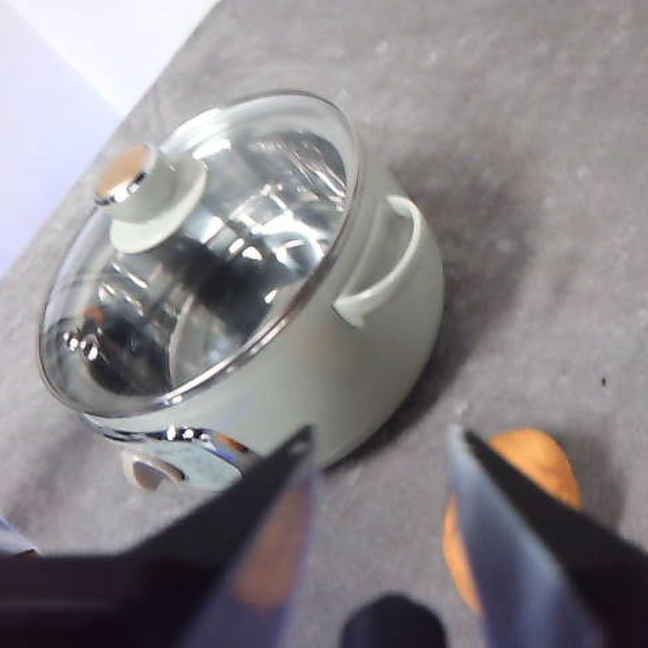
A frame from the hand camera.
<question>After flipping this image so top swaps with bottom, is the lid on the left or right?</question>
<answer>left</answer>
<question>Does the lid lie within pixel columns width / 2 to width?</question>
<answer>no</answer>
